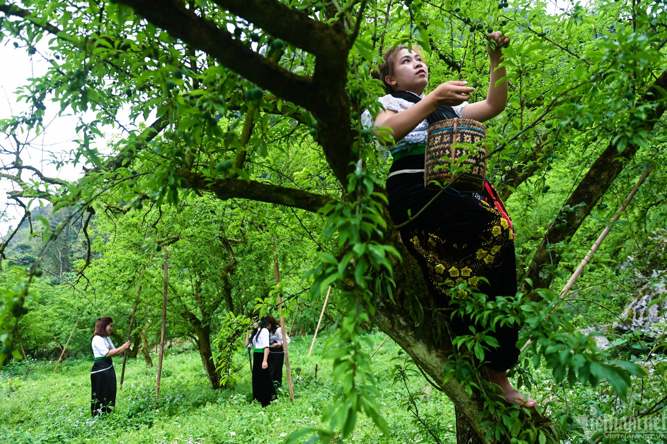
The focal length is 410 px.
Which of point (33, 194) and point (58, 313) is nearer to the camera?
point (33, 194)

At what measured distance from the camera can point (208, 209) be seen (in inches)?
311

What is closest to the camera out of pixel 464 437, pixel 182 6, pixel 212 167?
pixel 182 6

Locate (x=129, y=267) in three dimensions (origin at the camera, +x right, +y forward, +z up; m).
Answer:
(-4.11, 8.17, -0.92)

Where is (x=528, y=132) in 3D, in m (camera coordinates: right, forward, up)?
(1.16, 2.42, 0.54)

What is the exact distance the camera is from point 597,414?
118 inches

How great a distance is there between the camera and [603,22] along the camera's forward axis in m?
4.20

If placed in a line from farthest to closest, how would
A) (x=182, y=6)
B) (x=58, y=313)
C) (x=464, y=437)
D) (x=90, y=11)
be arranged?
1. (x=58, y=313)
2. (x=464, y=437)
3. (x=90, y=11)
4. (x=182, y=6)

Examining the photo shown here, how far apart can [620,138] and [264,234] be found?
552 cm

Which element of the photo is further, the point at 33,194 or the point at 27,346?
the point at 27,346

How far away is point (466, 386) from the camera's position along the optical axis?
189cm

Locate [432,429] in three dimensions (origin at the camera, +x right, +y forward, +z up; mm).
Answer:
(790, 3248, -1654)

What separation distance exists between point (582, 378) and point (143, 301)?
10.1 m

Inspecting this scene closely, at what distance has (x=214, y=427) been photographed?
6014mm

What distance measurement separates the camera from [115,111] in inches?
105

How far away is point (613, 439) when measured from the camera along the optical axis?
1.94m

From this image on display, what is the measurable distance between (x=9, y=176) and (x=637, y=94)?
359cm

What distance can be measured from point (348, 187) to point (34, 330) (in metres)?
21.7

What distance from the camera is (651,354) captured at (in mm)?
2558

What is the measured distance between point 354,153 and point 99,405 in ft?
28.2

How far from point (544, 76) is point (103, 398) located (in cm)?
872

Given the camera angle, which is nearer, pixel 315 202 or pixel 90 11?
pixel 90 11

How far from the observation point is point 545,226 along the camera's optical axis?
10.3 m
